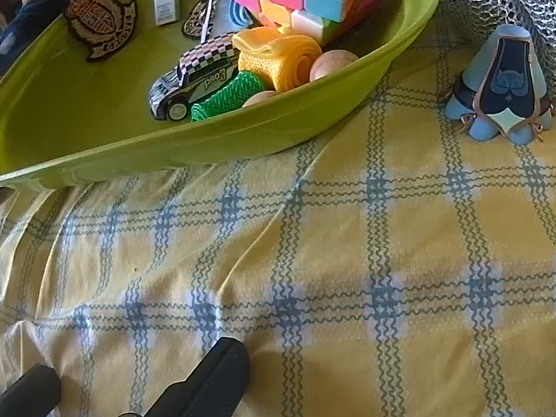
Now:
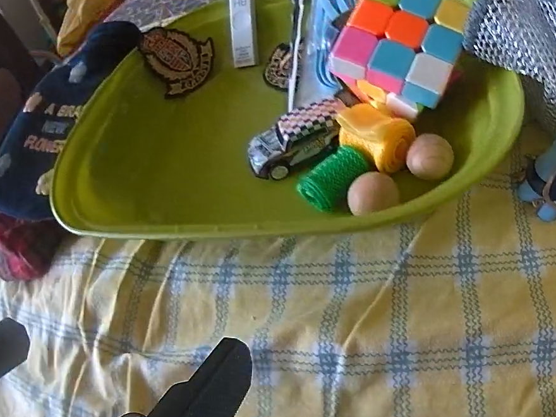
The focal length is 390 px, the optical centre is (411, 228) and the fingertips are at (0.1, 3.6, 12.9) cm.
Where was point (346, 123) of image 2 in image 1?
[242, 44]
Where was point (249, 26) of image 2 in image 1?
out of view
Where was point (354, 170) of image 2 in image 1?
[248, 92]
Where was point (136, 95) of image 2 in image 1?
[58, 59]
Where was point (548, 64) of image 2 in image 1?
out of view
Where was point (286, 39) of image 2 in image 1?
out of view
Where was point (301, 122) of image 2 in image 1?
[200, 55]
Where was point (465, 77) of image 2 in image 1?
[384, 0]
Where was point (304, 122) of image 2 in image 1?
[204, 54]
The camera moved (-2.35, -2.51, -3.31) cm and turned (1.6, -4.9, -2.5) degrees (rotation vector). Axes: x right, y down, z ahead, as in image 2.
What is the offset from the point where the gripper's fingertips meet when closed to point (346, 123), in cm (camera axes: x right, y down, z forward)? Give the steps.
In image 1: (242, 44)
Lens distortion: too large to triangulate
Estimated depth ≈ 18.5 cm
Right of the camera ≈ -3.2 cm
Down from the camera ≈ -5.2 cm
Offset = (right, down, depth) - fingertips = (-3.2, -5.2, 18.5) - (0.1, 3.6, 12.9) = (-3.3, -8.8, 5.6) cm
Is that point where the fingertips would close? no
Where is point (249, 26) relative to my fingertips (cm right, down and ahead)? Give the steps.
In image 1: out of view, so can't triangulate
Estimated depth ≈ 25.3 cm
Right of the camera ≈ -12.5 cm
Down from the camera ≈ -15.6 cm
Offset = (right, down, depth) - fingertips = (-12.5, -15.6, 25.3) - (0.1, 3.6, 12.9) = (-12.6, -19.2, 12.4) cm
Is that point where the fingertips would close? no
